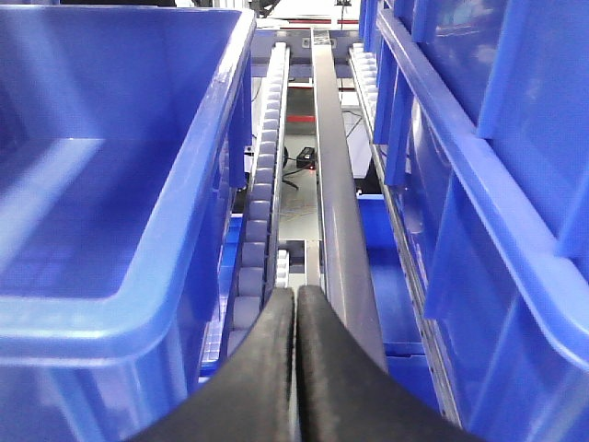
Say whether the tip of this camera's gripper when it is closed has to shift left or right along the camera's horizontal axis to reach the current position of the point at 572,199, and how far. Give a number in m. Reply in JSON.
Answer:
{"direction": "right", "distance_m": 0.105}

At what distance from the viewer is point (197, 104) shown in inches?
22.93

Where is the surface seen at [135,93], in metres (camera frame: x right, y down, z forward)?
(-0.197, -0.140, 0.575)

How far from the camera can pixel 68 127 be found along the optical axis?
0.604m

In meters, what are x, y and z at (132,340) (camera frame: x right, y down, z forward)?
(-0.054, 0.045, 0.154)

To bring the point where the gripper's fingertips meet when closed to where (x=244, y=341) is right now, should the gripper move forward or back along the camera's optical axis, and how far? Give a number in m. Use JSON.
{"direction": "back", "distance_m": 0.032}

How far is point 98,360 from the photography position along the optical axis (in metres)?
0.153

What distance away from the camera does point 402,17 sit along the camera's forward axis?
0.492 m

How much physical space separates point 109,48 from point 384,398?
56.8cm

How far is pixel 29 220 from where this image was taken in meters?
0.465

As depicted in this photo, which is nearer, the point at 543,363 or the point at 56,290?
the point at 543,363

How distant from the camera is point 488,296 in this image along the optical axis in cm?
26.1

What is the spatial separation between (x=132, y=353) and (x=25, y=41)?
0.523 m

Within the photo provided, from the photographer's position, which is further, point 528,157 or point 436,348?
point 436,348

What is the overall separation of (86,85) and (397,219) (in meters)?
0.412

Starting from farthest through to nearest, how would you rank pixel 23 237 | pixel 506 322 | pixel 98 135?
pixel 98 135, pixel 23 237, pixel 506 322

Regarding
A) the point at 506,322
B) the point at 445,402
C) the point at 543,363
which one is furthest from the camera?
the point at 445,402

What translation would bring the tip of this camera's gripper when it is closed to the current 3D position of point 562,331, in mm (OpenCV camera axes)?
(90, 12, 34)

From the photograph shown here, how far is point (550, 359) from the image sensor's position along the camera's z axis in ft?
0.606

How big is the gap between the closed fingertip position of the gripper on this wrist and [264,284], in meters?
0.304

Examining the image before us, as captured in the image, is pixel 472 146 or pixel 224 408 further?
pixel 472 146

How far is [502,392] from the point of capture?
229 mm

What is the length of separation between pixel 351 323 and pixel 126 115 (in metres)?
0.418

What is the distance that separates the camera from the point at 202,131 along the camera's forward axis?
0.895ft

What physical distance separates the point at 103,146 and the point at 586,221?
22.07 inches

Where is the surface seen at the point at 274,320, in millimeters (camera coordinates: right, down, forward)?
(-4, 24, 96)

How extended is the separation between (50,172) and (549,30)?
527mm
